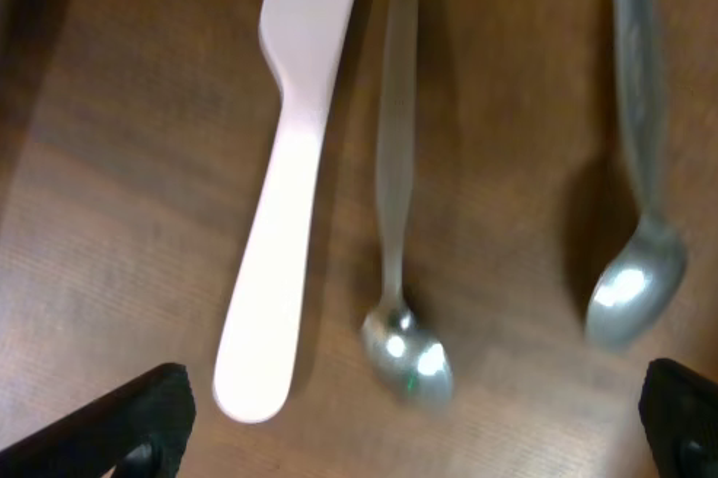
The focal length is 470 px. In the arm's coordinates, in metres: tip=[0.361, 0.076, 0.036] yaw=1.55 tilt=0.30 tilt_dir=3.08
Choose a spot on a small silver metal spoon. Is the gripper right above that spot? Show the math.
Small silver metal spoon: pixel (641, 279)
Spot straight below the gripper: (416, 308)
Error right in the picture ≈ 0.061 m
Error up in the picture ≈ 0.014 m
Picture right, in the arm's axes = (cos(yaw), sin(yaw)) = (cos(1.55), sin(1.55)) = (0.021, 1.000)
Picture up, in the arm's axes = (-sin(yaw), cos(yaw)) = (-1.000, 0.021)
Move = error right × picture right + error up × picture up = 0.061 × (0.021, 1.000) + 0.014 × (-1.000, 0.021) = (-0.013, 0.061) m
Target = tip + move = (0.361, 0.076) + (-0.013, 0.061) = (0.348, 0.137) m
Distance to move = √((-0.013)² + 0.061²) = 0.062 m
Lined up (within 0.02 m)? 0.062 ≥ 0.02, so no
